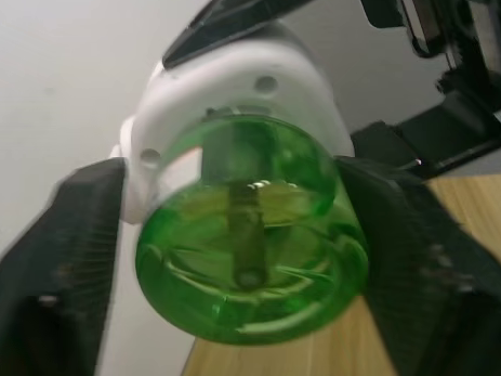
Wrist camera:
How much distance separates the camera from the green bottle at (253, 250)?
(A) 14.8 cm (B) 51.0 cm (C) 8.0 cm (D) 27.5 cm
(C) 8.0 cm

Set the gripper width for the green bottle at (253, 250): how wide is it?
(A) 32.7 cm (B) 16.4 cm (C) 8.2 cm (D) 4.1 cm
(D) 4.1 cm

